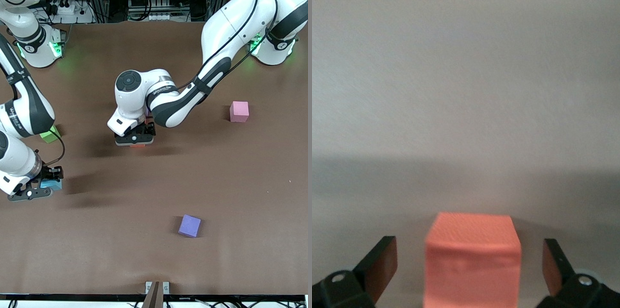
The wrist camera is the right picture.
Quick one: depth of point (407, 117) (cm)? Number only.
20.8
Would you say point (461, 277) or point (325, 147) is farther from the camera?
point (325, 147)
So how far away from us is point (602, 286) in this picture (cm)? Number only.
9.7
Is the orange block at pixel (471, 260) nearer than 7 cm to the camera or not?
No
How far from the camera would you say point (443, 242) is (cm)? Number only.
15.4
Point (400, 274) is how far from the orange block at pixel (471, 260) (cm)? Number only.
9.8
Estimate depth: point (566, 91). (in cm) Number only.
19.8
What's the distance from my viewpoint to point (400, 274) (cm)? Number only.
21.7
